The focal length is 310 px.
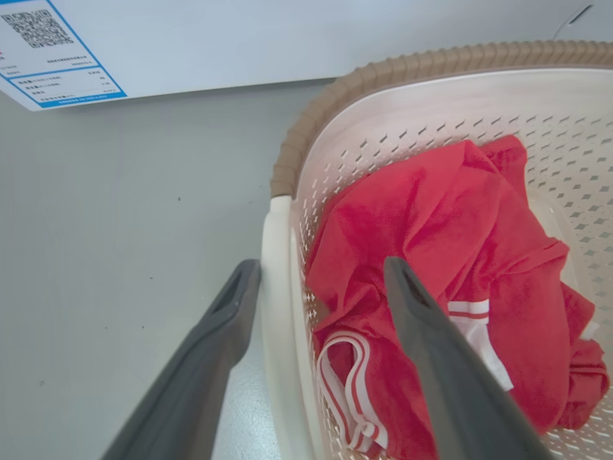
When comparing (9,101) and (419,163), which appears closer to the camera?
(419,163)

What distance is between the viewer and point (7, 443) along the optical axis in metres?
0.231

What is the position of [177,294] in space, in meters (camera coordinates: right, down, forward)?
(-0.100, 0.050, 0.251)

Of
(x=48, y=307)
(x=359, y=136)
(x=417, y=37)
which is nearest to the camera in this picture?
(x=359, y=136)

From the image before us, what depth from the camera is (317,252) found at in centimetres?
17.6

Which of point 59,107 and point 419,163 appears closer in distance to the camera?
point 419,163

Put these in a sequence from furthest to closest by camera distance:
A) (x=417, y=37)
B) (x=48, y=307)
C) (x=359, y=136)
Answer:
(x=48, y=307) > (x=417, y=37) > (x=359, y=136)

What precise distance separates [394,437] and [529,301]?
109mm

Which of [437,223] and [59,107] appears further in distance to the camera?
[59,107]

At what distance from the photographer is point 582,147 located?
193mm

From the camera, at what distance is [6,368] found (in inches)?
9.43

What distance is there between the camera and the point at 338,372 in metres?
0.180

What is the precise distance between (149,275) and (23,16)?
0.177 m

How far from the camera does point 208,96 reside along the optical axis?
27.4 centimetres

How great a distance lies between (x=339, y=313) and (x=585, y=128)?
0.192 m

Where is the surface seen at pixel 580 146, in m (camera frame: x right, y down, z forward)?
(0.185, -0.056, 0.192)

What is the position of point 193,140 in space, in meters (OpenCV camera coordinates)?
(-0.096, -0.076, 0.270)

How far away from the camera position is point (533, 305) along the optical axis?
0.562ft

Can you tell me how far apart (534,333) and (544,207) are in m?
0.126

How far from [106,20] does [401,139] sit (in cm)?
17.5

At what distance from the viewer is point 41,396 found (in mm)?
237

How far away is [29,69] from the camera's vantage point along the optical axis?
20.1 centimetres

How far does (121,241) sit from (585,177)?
0.360 m
